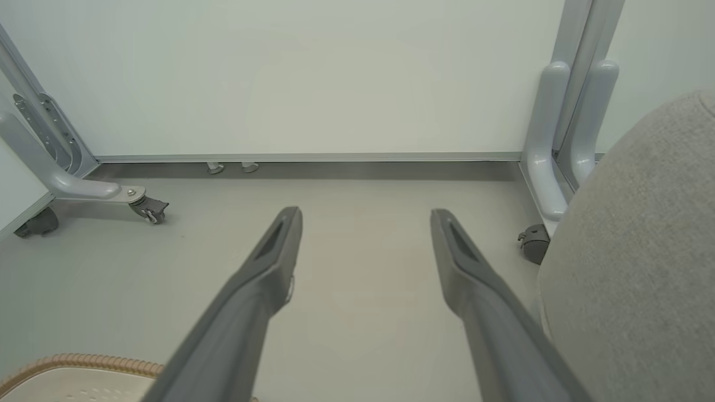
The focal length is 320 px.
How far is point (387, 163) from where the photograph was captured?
0.716 meters

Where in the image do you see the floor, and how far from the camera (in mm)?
(360,322), 444 mm

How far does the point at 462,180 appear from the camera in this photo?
64.2cm

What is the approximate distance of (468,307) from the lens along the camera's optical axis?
0.266 feet

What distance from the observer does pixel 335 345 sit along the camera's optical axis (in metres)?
0.423

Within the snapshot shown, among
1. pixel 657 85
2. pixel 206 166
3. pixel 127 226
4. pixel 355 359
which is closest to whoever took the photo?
pixel 355 359

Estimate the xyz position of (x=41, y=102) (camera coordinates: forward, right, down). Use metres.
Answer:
(0.612, -0.639, -0.199)

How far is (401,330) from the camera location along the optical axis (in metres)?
0.429

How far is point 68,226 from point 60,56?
1.155ft

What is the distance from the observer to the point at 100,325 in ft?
1.597

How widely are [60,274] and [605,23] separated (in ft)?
3.202

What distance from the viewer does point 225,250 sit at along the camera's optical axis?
573mm

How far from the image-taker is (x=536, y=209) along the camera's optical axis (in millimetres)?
563

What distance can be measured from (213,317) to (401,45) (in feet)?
1.618

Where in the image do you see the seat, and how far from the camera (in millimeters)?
[669, 249], 161 millimeters

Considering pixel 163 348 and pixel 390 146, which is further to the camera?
pixel 390 146

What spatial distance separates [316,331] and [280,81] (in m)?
0.402

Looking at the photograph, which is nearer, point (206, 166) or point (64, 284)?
point (64, 284)

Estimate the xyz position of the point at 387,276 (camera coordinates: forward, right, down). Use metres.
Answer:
(0.493, 0.045, 0.115)
